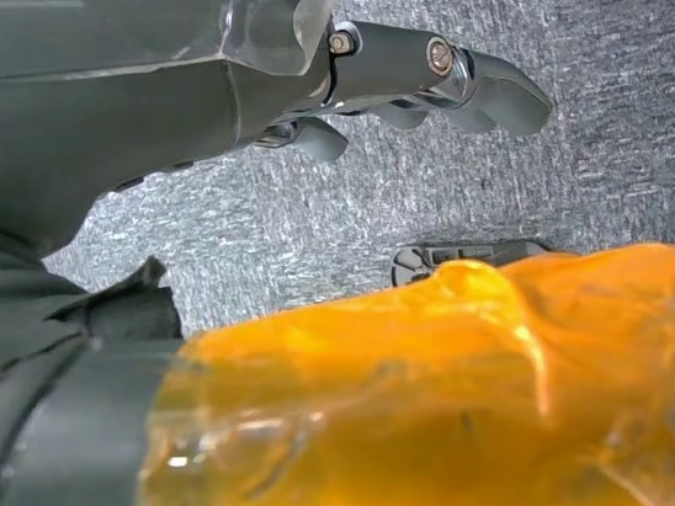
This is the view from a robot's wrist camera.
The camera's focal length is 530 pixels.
Relative to the camera, point [498, 43] sits at a depth of 62.1 cm.
Seen from the camera, point [392, 9] lies at a depth of 68.2 cm.
Along the camera's viewing axis, point [210, 289] is 101.3 cm out.
The distance of point [338, 198] from point [392, 9] is about 27.3 cm.
